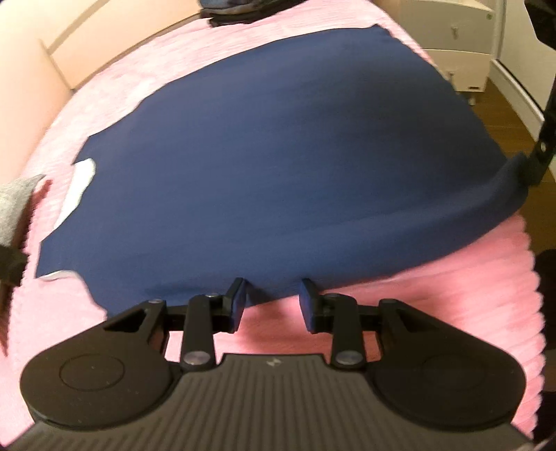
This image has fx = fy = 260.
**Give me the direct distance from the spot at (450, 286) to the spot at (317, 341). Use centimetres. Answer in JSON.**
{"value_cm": 9.6}

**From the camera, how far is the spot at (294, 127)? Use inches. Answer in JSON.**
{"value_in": 9.5}

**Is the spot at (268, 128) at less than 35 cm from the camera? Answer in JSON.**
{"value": true}

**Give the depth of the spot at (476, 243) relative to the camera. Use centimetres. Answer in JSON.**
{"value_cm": 14.1}

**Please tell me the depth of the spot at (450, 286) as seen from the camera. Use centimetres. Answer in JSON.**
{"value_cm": 13.7}

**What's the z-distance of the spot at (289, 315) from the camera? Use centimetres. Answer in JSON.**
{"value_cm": 16.7}

